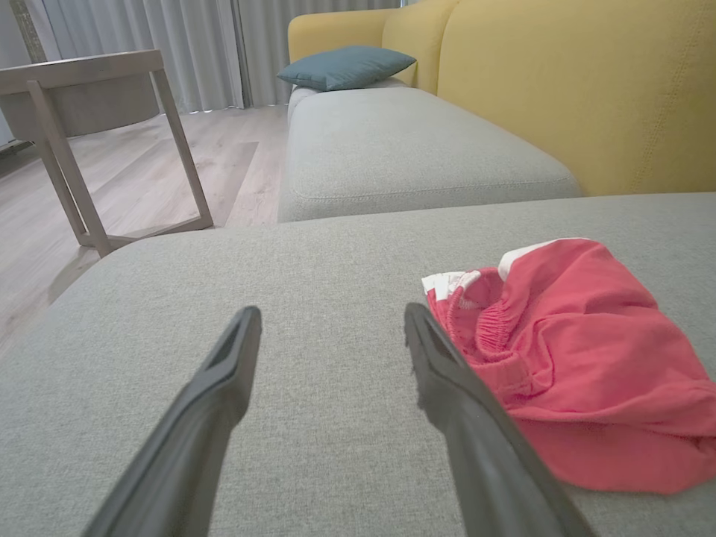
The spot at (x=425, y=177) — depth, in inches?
approx. 26.3 in
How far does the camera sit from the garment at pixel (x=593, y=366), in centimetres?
approx. 19.7 cm
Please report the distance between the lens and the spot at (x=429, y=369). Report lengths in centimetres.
approx. 8.2 cm
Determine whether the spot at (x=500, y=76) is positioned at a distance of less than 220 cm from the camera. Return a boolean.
true
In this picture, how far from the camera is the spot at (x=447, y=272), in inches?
approx. 13.5 in
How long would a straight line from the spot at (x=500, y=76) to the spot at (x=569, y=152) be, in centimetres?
approx. 39.3 cm
